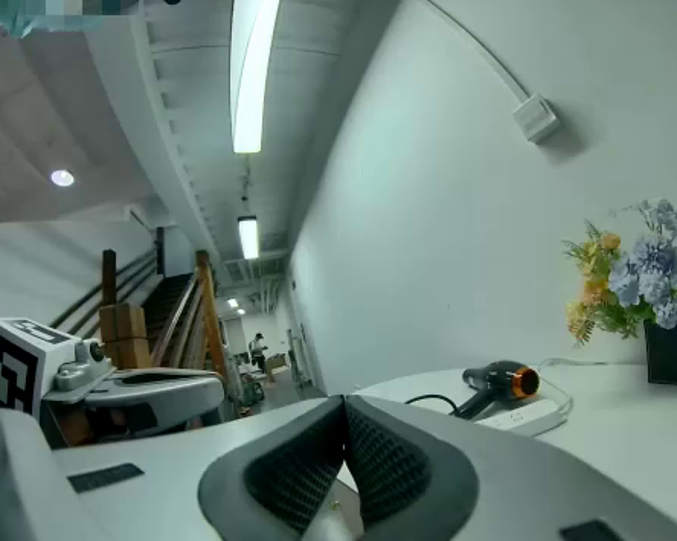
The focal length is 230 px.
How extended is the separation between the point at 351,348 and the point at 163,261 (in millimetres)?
5123

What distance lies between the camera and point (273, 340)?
15.937 feet

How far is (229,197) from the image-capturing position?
2.637m

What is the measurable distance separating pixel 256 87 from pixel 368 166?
817 mm

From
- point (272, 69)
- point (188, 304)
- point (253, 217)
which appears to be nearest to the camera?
point (272, 69)

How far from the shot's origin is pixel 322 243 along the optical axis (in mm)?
2211

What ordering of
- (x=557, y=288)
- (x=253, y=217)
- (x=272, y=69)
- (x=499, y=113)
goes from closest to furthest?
(x=557, y=288) < (x=499, y=113) < (x=272, y=69) < (x=253, y=217)

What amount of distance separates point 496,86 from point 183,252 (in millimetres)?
6114

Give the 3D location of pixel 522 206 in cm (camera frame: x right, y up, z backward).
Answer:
(49.8, 17.9, -51.8)

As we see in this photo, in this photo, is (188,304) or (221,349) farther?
(221,349)

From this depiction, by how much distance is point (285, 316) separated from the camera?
4.610m

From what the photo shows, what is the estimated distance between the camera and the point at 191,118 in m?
1.476

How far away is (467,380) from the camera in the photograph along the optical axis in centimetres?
54.9

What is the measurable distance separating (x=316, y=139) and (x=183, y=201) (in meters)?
1.515

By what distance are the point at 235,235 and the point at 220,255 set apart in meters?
0.741

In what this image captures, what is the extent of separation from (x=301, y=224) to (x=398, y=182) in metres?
2.002

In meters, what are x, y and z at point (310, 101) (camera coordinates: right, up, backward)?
(-0.242, 1.431, -1.704)

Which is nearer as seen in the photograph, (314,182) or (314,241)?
(314,182)

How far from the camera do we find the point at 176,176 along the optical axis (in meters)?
1.773

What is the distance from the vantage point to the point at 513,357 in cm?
58.1

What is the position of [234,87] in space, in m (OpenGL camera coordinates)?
(-0.607, 1.065, -1.081)

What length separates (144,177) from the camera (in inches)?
105.79

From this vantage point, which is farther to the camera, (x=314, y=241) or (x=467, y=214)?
(x=314, y=241)
